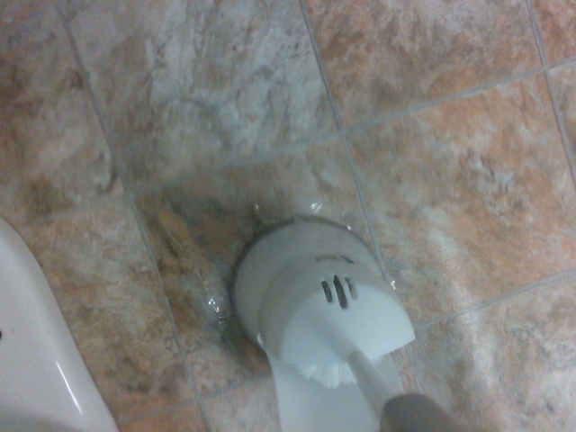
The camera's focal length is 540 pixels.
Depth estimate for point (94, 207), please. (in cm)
46
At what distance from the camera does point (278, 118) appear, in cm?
46
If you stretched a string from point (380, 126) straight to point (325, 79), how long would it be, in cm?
6
